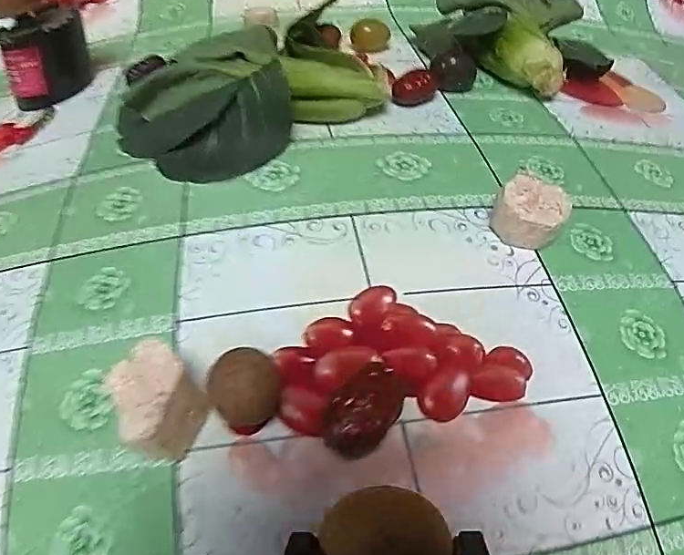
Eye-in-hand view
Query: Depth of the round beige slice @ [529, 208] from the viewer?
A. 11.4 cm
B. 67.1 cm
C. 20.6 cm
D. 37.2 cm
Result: C
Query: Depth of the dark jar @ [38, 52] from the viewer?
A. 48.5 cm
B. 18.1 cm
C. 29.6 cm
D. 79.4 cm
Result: C
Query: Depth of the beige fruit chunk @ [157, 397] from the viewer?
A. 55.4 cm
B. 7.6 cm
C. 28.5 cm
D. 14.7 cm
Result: D
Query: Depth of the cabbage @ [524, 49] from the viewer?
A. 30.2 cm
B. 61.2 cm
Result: A
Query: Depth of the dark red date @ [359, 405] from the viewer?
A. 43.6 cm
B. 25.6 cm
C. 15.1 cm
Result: C
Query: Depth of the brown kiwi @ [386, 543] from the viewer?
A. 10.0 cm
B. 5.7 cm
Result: A
